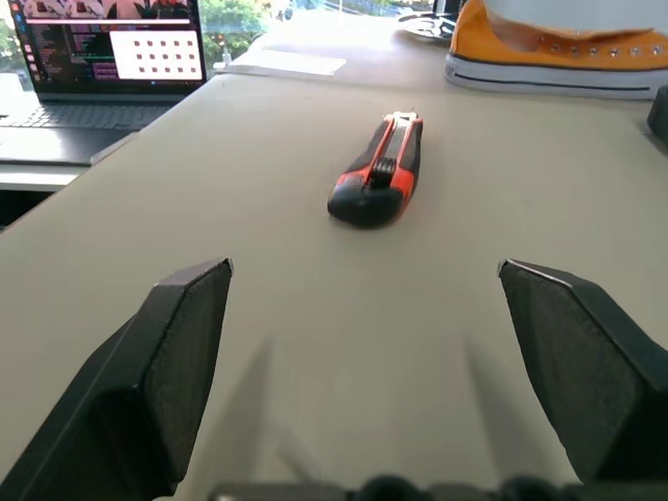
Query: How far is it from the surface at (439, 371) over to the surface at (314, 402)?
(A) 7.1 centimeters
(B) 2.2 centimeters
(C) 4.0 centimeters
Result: C
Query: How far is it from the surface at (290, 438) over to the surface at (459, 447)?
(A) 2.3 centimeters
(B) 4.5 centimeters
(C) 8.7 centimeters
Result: B
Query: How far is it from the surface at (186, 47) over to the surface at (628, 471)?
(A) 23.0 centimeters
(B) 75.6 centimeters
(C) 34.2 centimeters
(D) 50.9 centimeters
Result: B
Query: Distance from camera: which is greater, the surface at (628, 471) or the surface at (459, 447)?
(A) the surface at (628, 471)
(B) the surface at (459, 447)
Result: B
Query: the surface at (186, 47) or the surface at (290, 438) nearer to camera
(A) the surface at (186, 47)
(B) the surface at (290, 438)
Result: B
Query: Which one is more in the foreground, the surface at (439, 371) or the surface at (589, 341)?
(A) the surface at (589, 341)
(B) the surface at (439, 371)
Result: A
